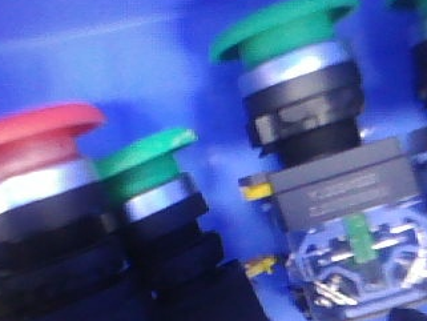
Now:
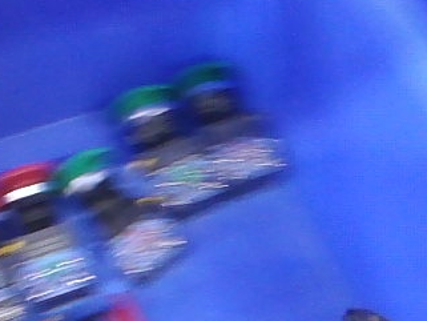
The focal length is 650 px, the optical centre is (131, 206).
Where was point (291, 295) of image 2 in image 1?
out of view
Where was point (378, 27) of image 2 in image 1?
out of view
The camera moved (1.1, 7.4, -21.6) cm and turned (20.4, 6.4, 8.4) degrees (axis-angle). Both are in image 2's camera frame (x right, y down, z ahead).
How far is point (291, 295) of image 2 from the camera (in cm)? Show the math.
In image 1: out of view, so can't triangulate
Estimated depth ≈ 36.7 cm
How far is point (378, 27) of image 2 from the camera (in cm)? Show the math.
In image 1: out of view, so can't triangulate
Estimated depth ≈ 25.1 cm
